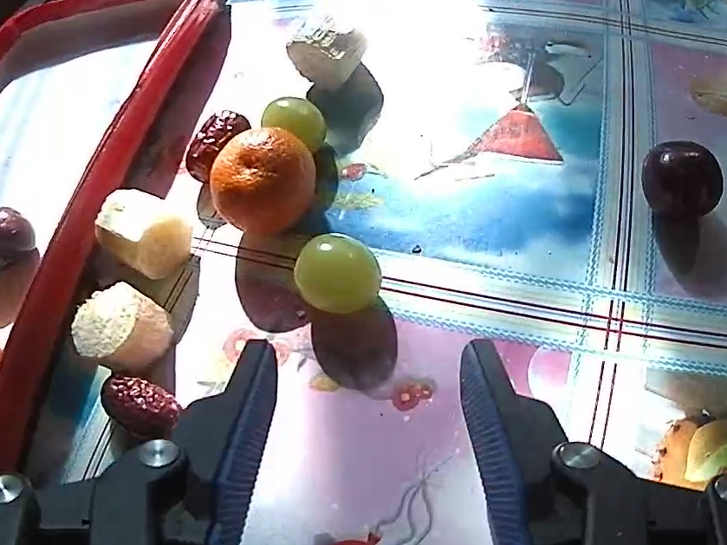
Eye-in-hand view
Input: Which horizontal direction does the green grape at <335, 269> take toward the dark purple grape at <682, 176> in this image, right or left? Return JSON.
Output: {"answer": "right"}
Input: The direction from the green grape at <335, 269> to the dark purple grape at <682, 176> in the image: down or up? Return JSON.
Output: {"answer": "up"}
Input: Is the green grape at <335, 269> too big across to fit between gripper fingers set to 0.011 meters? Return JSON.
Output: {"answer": true}
